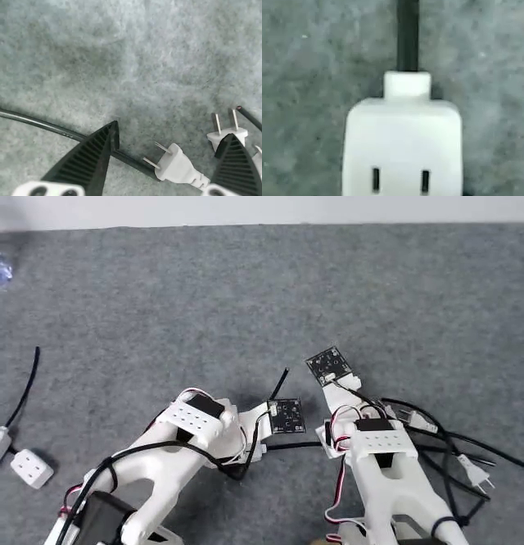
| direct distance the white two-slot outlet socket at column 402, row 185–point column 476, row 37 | 0.04 meters |
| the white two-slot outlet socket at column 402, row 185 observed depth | 0.10 meters |
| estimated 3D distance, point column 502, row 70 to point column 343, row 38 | 0.04 meters |
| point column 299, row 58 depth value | 0.10 meters |
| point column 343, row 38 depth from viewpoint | 0.10 meters |
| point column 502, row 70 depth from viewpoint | 0.10 meters |
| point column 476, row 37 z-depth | 0.10 meters |
